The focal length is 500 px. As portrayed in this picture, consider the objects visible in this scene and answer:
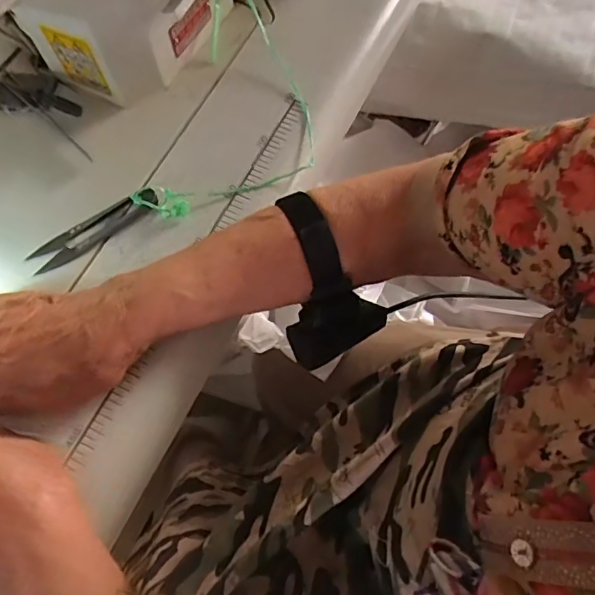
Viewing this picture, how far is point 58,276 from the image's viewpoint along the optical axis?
1.165 feet

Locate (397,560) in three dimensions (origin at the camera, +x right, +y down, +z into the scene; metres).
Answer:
(0.078, 0.203, 0.390)

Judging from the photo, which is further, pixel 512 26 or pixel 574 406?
pixel 512 26

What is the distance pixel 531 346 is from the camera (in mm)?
305

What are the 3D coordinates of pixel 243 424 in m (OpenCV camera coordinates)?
(-0.102, 0.240, 0.953)

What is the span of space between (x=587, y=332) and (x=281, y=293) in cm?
17.6

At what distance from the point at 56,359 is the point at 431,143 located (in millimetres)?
594

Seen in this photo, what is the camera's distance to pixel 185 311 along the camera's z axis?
0.307 m

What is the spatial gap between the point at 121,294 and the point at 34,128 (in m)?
0.187

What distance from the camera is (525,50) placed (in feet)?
2.002

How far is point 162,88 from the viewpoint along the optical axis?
40.9cm

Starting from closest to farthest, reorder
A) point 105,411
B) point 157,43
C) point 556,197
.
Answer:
1. point 556,197
2. point 105,411
3. point 157,43

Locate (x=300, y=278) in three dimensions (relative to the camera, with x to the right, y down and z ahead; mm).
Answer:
(2, -12, 325)

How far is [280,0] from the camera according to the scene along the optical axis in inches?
17.17

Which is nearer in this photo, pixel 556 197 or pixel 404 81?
pixel 556 197

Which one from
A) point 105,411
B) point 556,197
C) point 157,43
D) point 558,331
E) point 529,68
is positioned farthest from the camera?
point 529,68

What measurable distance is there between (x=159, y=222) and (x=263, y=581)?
343 millimetres

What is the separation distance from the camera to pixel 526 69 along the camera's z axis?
2.006ft

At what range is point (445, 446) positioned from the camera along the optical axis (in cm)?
38.8

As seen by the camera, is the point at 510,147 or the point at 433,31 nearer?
the point at 510,147

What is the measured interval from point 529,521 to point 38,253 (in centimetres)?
35.2

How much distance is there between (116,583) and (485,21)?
2.205ft

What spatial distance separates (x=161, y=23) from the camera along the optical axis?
0.368 m
